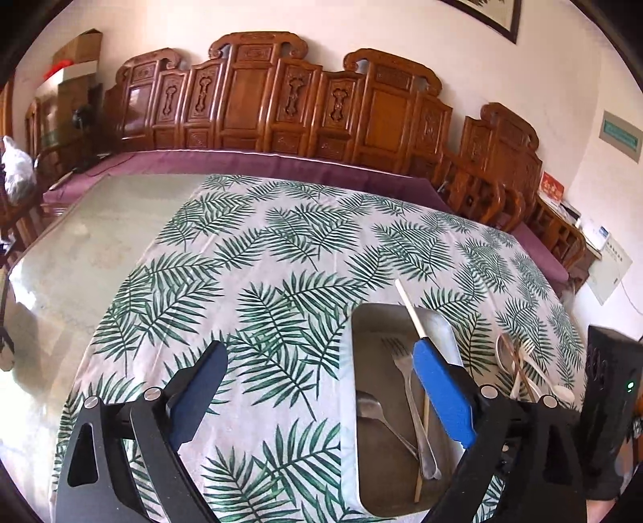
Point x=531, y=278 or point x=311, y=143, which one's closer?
point x=531, y=278
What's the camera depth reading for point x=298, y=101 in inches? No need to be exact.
38 inches
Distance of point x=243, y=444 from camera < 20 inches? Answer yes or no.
yes
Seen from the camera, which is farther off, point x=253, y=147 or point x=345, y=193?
point x=253, y=147
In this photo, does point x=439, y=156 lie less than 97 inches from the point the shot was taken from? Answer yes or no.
yes
